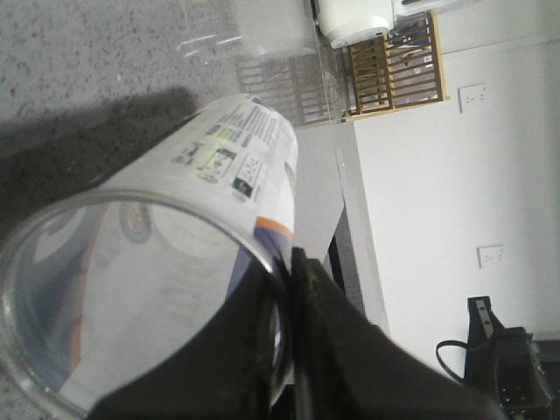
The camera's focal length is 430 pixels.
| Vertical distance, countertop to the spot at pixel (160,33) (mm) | 0 |
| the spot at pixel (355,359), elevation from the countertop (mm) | 121 |
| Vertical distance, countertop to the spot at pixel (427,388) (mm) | 132 |
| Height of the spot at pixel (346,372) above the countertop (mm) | 120 |
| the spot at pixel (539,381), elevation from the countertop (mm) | 209 |
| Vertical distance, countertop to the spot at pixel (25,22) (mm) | 0 |
